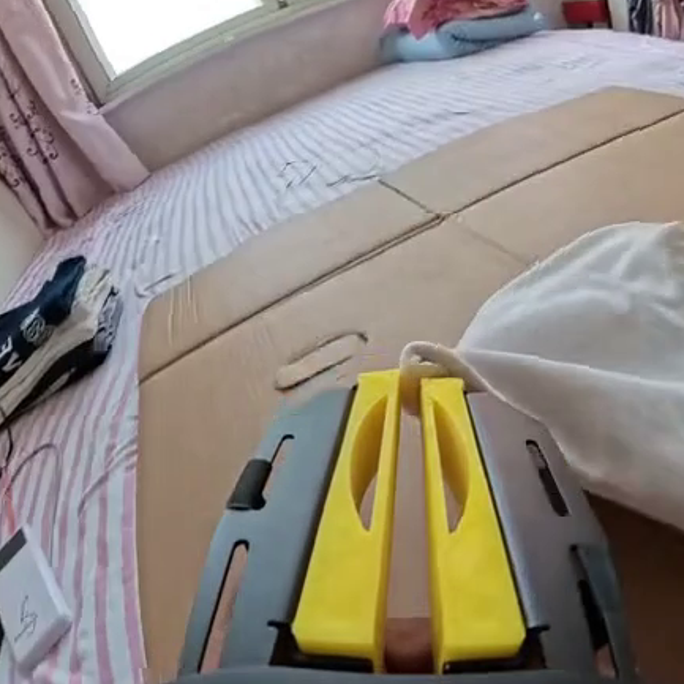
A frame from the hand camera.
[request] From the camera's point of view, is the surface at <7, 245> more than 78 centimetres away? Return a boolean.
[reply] true
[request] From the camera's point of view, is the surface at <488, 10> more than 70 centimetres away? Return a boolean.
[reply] true
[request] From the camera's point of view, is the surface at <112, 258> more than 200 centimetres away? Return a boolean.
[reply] false
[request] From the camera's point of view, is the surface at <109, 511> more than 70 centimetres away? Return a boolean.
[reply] false
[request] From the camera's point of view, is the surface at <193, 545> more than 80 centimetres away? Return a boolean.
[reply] false
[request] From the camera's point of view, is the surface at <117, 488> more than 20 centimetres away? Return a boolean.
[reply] true
